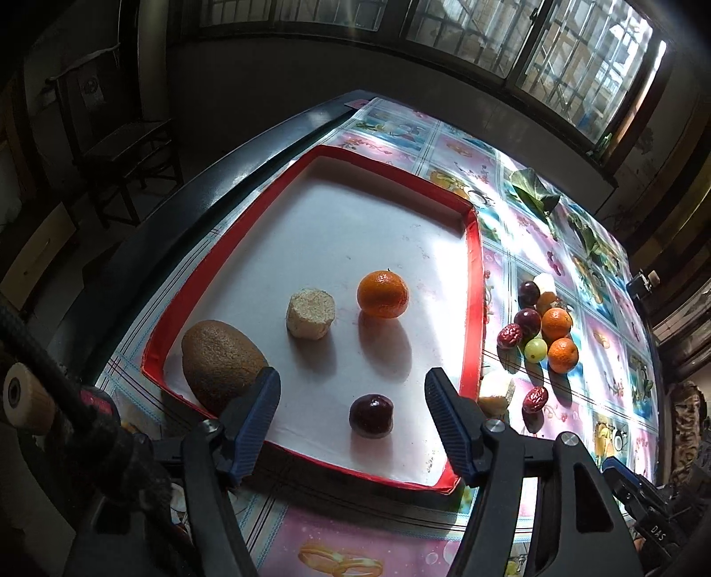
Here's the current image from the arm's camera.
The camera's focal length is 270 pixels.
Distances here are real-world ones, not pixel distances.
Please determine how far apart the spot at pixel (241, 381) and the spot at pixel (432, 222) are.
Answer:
about 252 mm
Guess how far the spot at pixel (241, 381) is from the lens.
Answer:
about 126 mm
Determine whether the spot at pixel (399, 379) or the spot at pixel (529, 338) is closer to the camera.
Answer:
the spot at pixel (399, 379)
